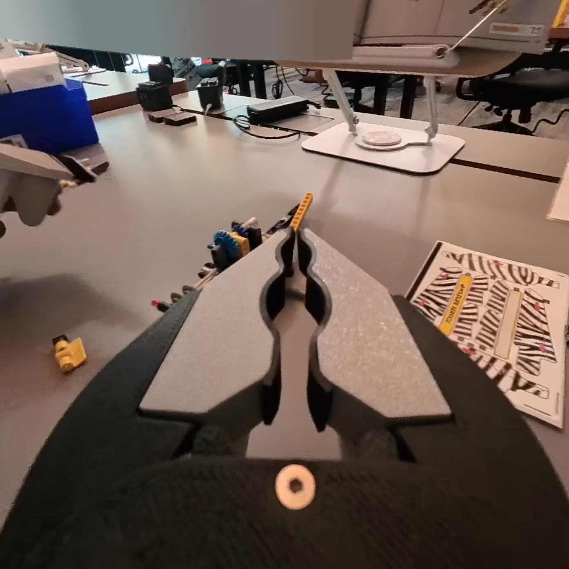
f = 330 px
> how far away is the spot at x=537, y=98 from the camera in this shot
approx. 1749 millimeters
> how far away is the spot at x=510, y=84 from the camera in this shot
approx. 1743 millimeters
> how far away is the spot at x=296, y=420 from the camera in this shot
approx. 196 millimeters
